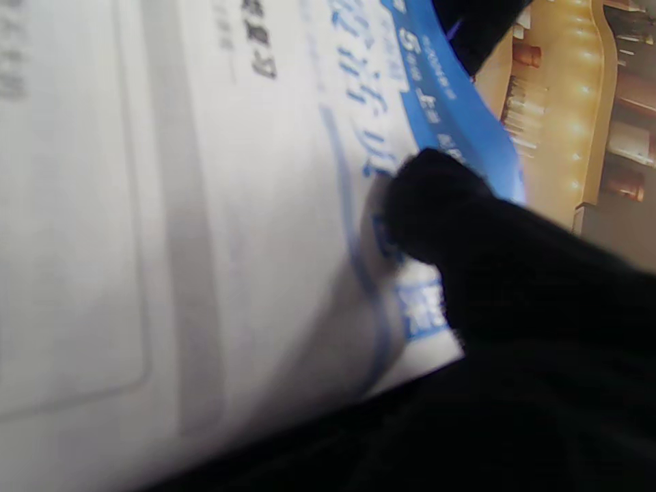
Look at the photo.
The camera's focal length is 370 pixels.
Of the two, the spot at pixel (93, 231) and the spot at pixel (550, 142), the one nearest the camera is the spot at pixel (93, 231).
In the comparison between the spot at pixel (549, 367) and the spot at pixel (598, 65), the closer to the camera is the spot at pixel (549, 367).
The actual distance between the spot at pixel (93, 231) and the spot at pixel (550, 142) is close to 0.612m.
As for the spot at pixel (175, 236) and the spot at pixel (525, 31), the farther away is the spot at pixel (525, 31).
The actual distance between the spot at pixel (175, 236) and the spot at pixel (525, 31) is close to 0.677m.
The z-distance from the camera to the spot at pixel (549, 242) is 0.069m.
